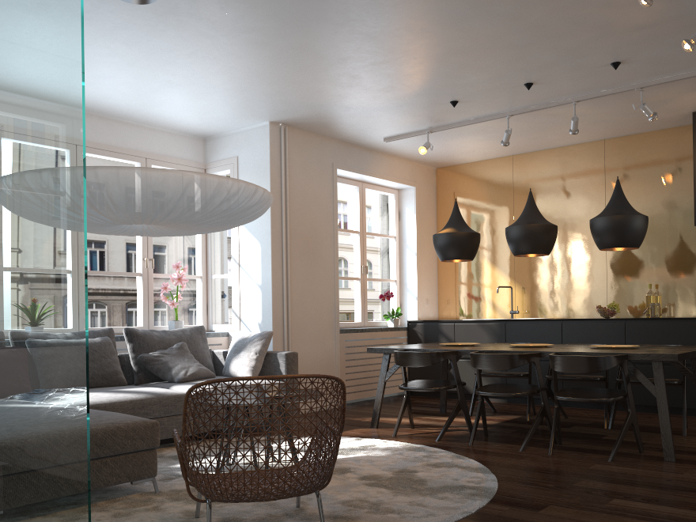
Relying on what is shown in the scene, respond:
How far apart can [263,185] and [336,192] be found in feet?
3.06

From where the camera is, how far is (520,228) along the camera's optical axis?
5.45 meters

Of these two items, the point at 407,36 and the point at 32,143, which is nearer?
the point at 32,143

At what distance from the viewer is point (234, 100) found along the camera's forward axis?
6055 mm

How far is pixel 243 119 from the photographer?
6644 mm

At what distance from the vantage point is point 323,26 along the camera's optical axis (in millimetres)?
4568

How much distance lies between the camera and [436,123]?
6.83 metres

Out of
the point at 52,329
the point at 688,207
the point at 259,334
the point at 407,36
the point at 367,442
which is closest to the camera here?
the point at 52,329

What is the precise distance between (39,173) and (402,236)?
21.3 ft

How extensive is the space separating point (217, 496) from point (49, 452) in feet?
2.58

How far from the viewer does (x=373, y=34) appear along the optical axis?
15.4 ft

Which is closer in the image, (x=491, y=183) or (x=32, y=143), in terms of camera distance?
(x=32, y=143)

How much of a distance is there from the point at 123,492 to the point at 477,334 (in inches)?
183

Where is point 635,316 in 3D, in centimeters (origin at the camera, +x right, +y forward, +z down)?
(298, 715, 58)

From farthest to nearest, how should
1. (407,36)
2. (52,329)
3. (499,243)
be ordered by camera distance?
(499,243) > (407,36) > (52,329)

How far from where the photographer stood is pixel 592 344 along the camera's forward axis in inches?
240

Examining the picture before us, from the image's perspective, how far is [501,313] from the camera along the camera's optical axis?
8.15 m

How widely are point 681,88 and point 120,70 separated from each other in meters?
4.47

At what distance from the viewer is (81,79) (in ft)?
6.99

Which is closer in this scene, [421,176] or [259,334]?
[259,334]

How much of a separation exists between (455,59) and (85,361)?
153 inches

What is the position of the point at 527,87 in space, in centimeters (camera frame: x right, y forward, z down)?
(144, 569, -139)

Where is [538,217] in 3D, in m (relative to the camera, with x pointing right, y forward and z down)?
(1.50, 5.52, -0.34)
